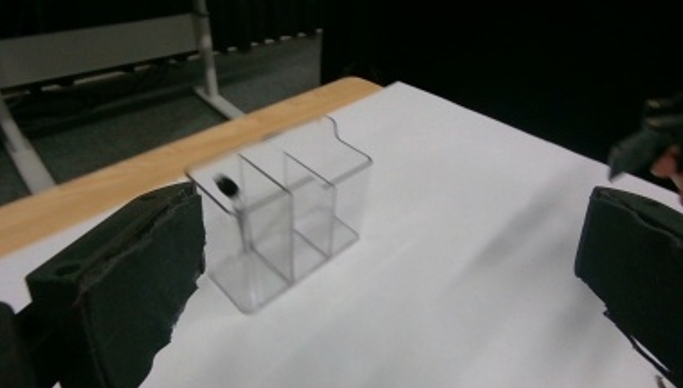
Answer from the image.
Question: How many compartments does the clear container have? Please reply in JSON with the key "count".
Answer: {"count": 3}

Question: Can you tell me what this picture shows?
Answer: A clear plastic organizer holding a thin item with a dark tip stands on a white-covered table, seen between the dark fingers of a gripper.

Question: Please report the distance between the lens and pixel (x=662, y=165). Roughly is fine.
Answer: Roughly 11 inches.

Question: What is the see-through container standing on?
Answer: A white-covered wooden table

